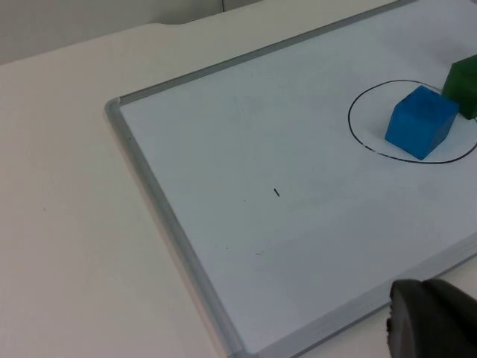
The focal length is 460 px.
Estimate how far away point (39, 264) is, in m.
0.445
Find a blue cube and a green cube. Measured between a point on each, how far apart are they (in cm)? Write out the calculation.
Blue cube: at (421, 123), depth ≈ 47.7 cm
Green cube: at (463, 83), depth ≈ 51.2 cm
Gap across the image ≈ 7.7 cm
Depth gap = 51.2 - 47.7 = 3.5 cm
Straight-line distance = √(gap across the image² + depth gap²) = √(7.7² + 3.5²) = 8.5 cm
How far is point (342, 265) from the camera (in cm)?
42.9
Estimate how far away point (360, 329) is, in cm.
39.0
